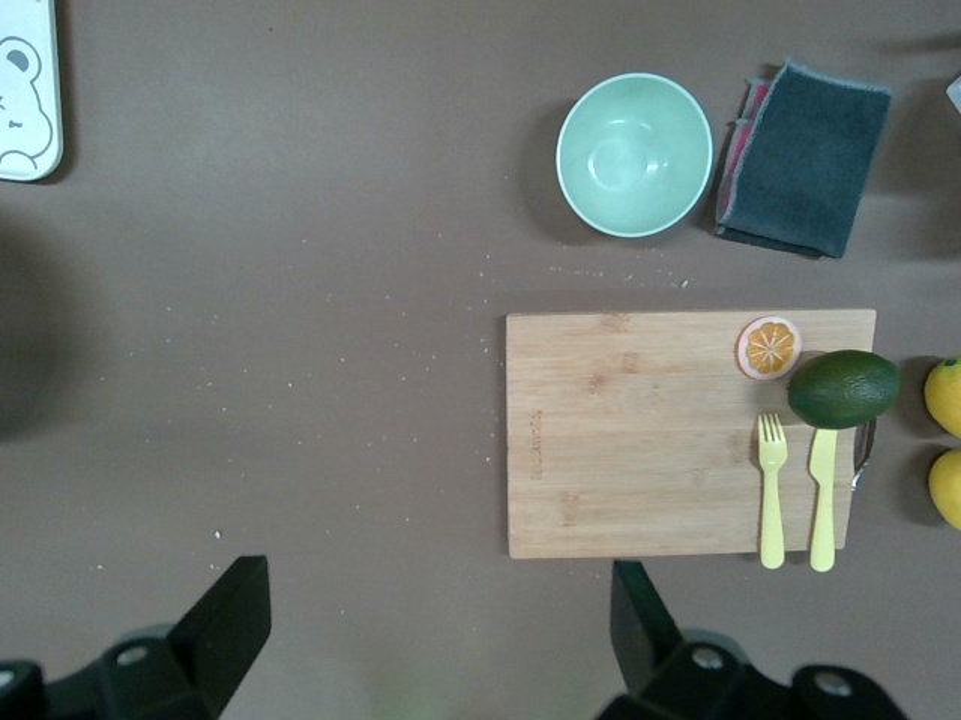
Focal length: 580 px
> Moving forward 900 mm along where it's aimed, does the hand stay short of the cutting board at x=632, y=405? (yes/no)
no
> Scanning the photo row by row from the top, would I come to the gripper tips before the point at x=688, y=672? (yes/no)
Yes.
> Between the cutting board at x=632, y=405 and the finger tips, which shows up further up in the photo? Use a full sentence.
In the photo, the cutting board at x=632, y=405 appears further up.
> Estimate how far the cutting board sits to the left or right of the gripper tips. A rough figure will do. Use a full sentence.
The lateral shift required before the jaws line up with the cutting board is 149 mm right.
